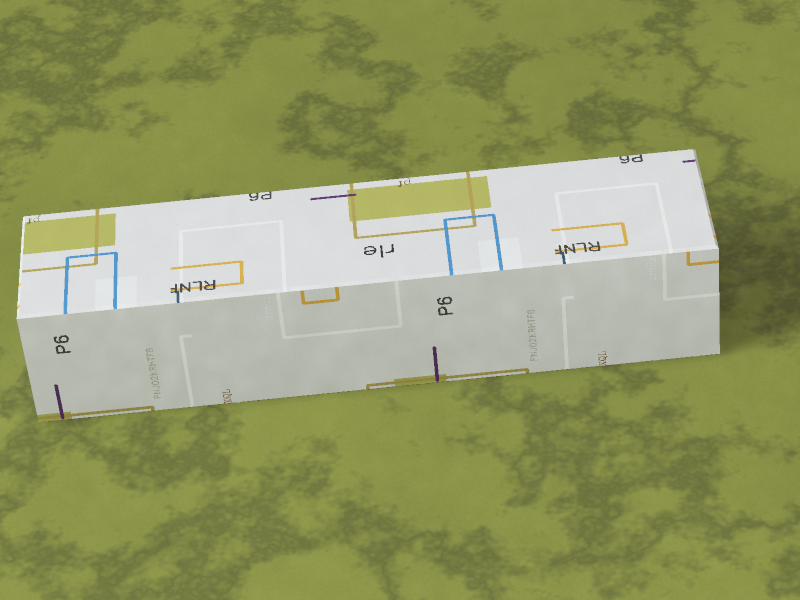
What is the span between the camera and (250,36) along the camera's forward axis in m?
0.943

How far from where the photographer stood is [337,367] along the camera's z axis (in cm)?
79.8

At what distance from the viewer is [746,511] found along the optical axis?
756mm

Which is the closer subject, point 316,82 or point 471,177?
point 471,177

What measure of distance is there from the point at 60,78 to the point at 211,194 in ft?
0.279

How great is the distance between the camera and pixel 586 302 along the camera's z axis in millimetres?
789

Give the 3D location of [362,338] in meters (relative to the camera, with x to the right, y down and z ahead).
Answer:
(-0.010, 0.011, 0.792)

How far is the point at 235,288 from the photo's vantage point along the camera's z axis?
0.781m

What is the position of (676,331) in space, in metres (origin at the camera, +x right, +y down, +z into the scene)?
(0.076, 0.009, 0.797)

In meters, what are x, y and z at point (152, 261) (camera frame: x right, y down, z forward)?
(-0.068, -0.011, 0.793)

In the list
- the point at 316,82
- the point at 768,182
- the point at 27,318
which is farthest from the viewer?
the point at 316,82

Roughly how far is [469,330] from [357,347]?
3.1cm

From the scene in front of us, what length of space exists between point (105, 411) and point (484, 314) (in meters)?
0.109

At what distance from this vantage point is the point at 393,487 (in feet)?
2.538

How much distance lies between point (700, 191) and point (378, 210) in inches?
3.52

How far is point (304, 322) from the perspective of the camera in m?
0.787

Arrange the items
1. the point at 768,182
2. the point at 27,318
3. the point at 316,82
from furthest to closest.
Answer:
the point at 316,82 → the point at 768,182 → the point at 27,318

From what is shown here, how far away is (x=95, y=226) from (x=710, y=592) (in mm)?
203

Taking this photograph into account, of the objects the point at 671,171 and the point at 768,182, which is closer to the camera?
the point at 671,171

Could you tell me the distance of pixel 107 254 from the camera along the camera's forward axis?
797 millimetres

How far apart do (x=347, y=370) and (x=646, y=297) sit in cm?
8.5

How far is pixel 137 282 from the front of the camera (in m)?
0.786
